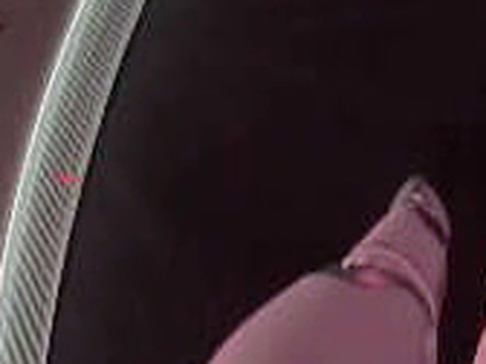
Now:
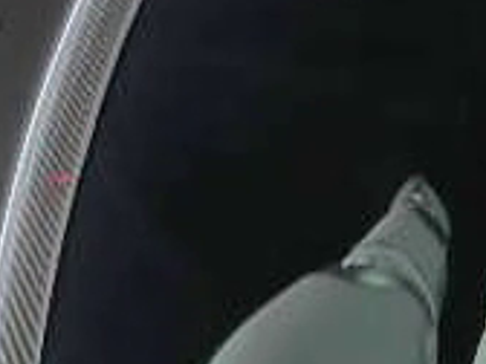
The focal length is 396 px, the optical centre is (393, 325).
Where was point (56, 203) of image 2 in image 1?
[62, 203]
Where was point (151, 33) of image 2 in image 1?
[155, 32]
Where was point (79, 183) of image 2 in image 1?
[85, 182]
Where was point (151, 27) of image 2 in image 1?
[155, 26]
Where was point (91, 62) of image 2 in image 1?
[95, 61]
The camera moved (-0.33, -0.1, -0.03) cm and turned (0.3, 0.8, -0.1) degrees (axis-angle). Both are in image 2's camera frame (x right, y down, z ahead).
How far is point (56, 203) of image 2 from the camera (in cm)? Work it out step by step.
Same point in image 1: (62, 203)
Lens distortion: too large to triangulate
Depth ≈ 103.0 cm
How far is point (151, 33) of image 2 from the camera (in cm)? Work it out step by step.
Same point in image 1: (155, 32)
Lens distortion: too large to triangulate
Depth ≈ 104.2 cm
